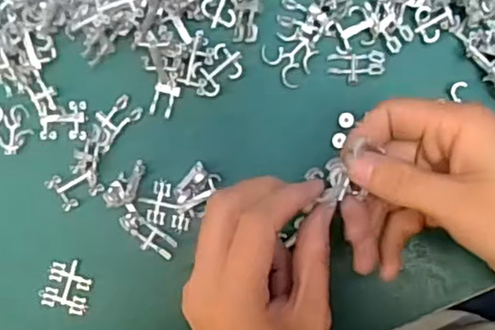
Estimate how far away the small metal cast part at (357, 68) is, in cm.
35.5
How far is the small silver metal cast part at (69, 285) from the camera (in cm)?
35.9
